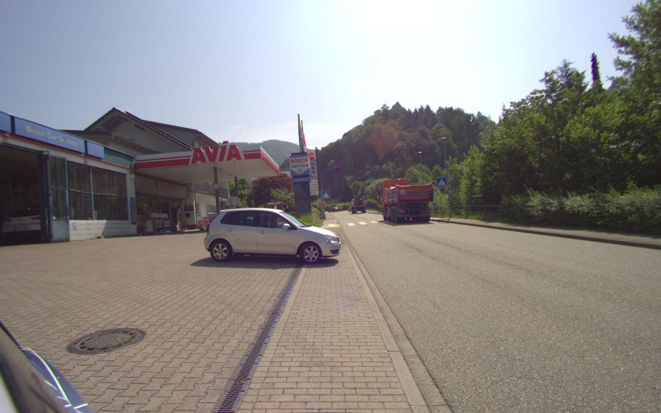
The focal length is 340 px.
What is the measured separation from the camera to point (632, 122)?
1316 centimetres

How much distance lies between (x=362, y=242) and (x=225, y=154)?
1096cm

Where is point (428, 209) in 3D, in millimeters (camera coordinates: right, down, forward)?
(7221, 286, 24043)

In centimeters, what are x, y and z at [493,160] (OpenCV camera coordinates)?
(1062, -277, 2169)

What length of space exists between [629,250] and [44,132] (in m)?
20.5

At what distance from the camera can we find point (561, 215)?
1387 centimetres

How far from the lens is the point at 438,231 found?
16758 millimetres

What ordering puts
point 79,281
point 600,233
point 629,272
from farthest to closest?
point 600,233 → point 79,281 → point 629,272

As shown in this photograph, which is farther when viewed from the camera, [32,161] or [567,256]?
[32,161]

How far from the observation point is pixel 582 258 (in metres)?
7.33

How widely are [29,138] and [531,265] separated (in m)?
17.8

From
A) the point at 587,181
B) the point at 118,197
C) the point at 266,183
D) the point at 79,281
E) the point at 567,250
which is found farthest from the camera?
the point at 266,183

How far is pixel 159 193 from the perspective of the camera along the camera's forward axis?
79.3 ft

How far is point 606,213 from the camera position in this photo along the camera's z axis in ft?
38.5

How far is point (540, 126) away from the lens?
16.8m

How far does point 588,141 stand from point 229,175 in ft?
70.4

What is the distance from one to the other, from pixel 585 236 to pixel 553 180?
807 cm

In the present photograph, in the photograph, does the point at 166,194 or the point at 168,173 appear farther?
the point at 166,194

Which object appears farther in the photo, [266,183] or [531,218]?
[266,183]

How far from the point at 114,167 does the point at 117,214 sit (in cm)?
312

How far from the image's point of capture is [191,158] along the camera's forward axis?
21.2 m

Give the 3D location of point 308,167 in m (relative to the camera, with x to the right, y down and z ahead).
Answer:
(-0.99, -2.17, 20.15)

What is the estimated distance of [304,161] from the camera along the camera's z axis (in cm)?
2019
